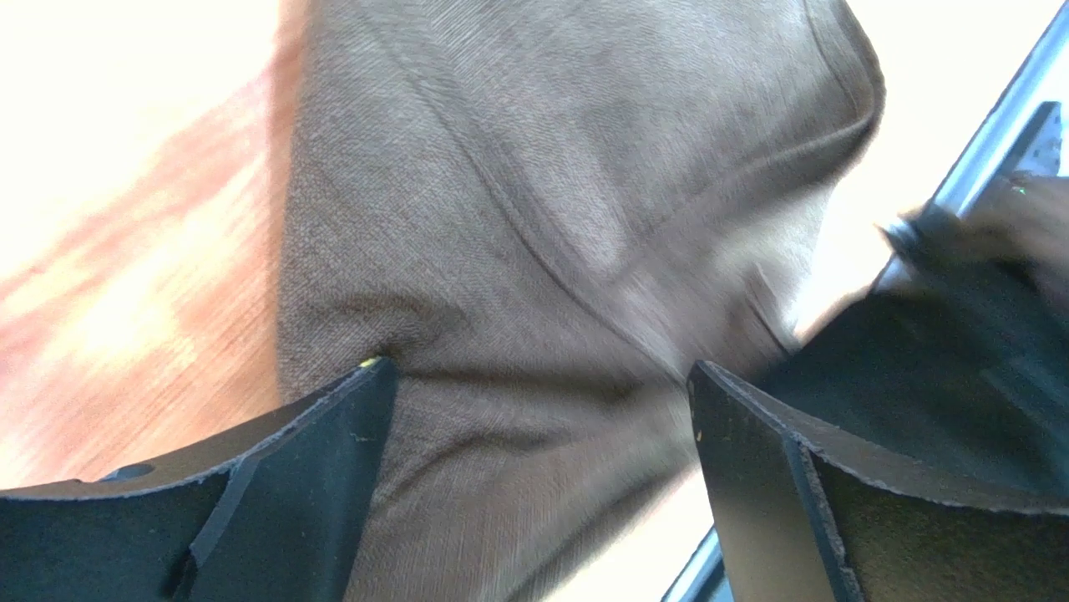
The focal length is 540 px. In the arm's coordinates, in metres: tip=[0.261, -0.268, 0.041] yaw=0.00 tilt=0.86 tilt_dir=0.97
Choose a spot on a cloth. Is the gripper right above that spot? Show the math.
Cloth: at (573, 155)
Where the gripper would land: (489, 349)
Offset right in the image ≈ 0.033 m
Offset up in the image ≈ 0.062 m
Image right, in the arm's axes = (cos(yaw), sin(yaw)) = (cos(0.00), sin(0.00)) = (1.000, 0.000)
Image up, in the arm's axes = (-sin(yaw), cos(yaw)) = (0.000, 1.000)
Move = offset right × image right + offset up × image up = 0.033 × (1.000, 0.000) + 0.062 × (0.000, 1.000) = (0.033, 0.062) m
New position = tip + move = (0.261, -0.268) + (0.033, 0.062) = (0.294, -0.206) m
Distance to move = √(0.033² + 0.062²) = 0.070 m
Lined up (within 0.02 m)? 0.070 ≥ 0.02, so no
